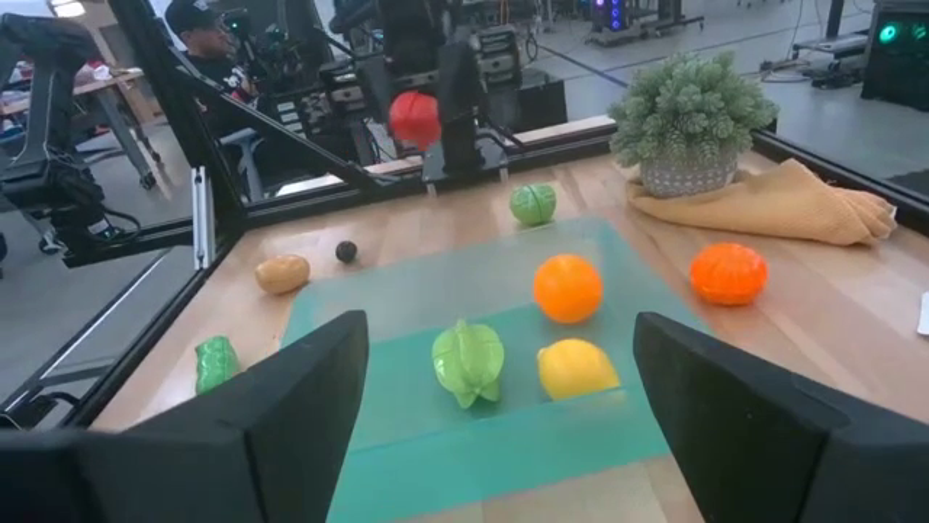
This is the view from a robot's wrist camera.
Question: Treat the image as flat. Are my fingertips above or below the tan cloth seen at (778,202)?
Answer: below

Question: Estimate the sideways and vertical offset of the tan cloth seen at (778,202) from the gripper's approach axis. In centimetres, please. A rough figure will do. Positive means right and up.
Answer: [+27, -5]

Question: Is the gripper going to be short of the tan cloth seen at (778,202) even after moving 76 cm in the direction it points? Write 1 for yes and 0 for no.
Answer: 0

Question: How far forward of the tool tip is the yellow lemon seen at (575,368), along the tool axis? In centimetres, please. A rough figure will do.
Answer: 15

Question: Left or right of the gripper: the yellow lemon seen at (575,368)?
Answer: right

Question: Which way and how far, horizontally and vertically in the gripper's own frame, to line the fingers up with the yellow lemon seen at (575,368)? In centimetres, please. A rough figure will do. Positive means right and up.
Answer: [+6, -11]

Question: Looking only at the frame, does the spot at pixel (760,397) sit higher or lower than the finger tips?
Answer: lower

